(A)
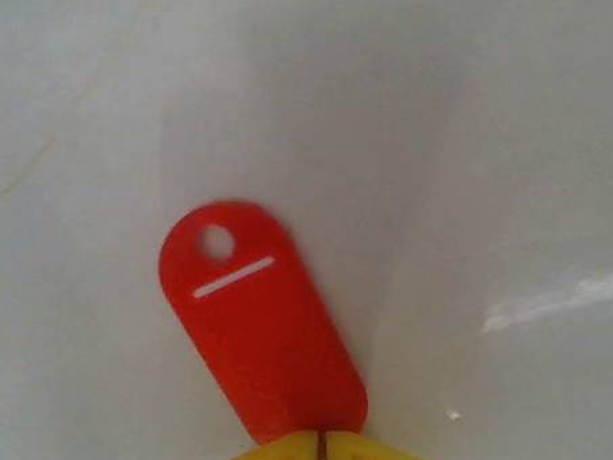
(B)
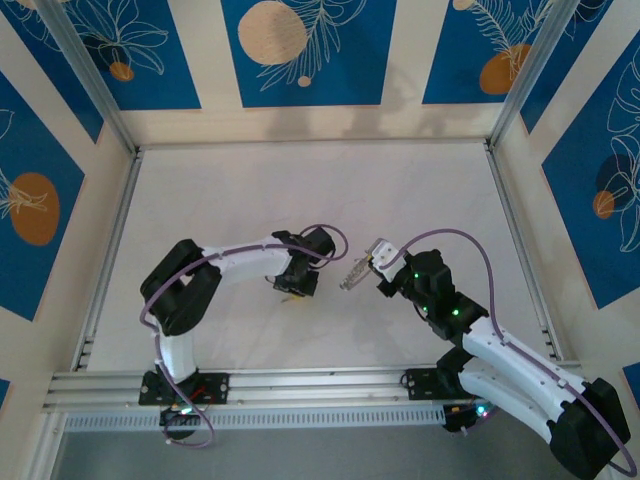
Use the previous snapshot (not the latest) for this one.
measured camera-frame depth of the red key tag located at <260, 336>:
8.5 cm
